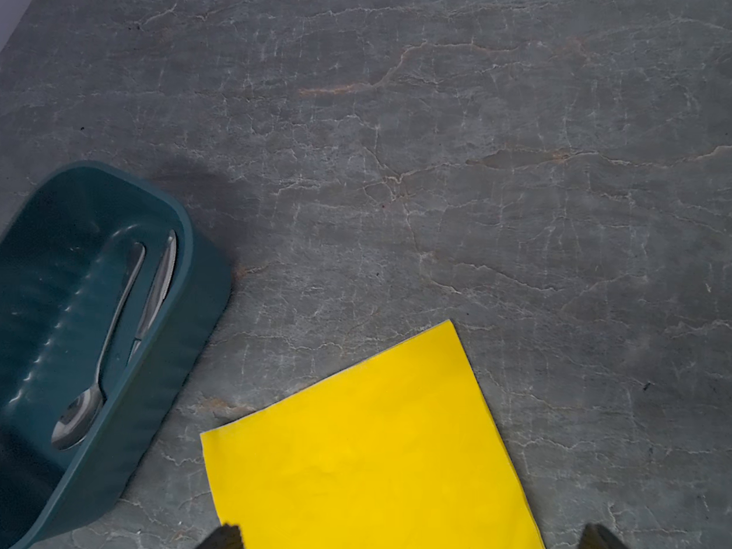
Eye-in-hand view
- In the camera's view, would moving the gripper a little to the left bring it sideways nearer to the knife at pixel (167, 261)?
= yes
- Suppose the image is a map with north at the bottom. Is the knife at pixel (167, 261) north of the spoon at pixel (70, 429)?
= no
